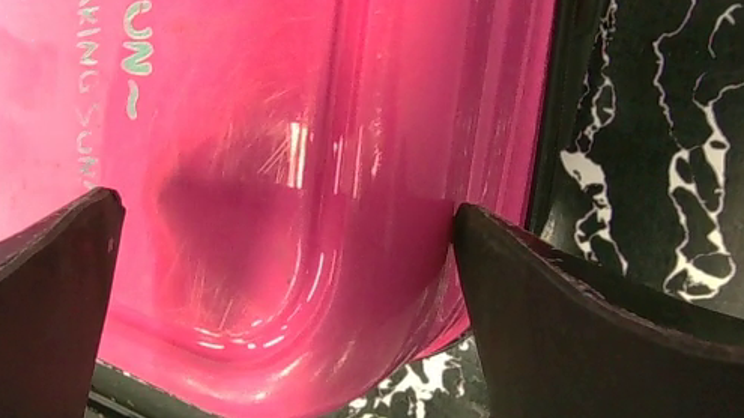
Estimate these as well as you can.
Are the gripper fingertips closer than 5 inches to the lid? Answer yes or no.
Yes
